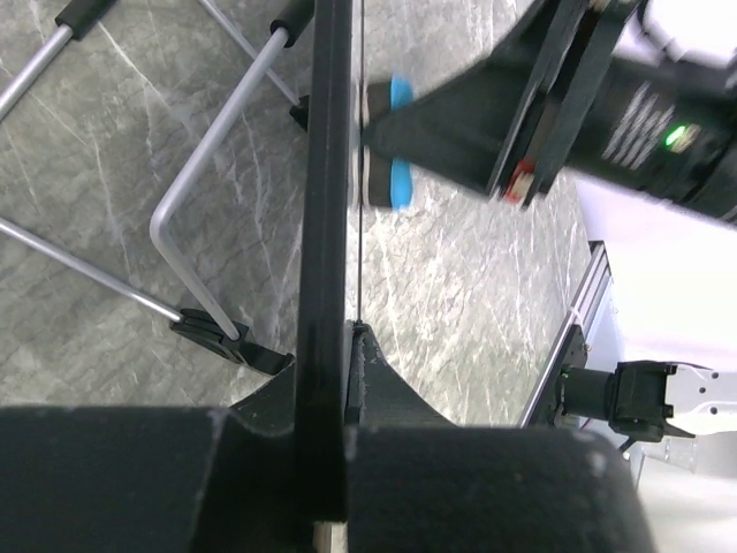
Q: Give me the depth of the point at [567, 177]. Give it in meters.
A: 0.641 m
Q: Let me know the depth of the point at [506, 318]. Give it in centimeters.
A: 50.1 cm
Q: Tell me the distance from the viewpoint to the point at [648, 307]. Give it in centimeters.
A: 79.3 cm
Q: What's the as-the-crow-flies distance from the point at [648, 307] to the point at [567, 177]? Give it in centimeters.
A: 32.6 cm
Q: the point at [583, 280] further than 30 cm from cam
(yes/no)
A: Yes
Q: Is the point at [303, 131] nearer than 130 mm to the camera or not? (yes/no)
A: No
